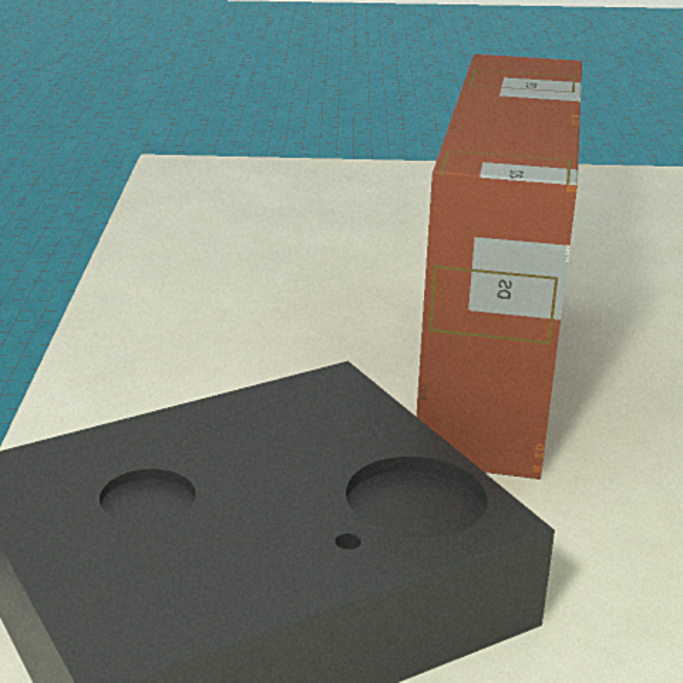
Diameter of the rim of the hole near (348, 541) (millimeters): 9
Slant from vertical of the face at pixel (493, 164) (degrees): 90
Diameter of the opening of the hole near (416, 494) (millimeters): 51
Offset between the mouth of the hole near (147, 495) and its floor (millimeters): 4
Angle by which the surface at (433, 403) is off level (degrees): 90
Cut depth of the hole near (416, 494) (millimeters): 6
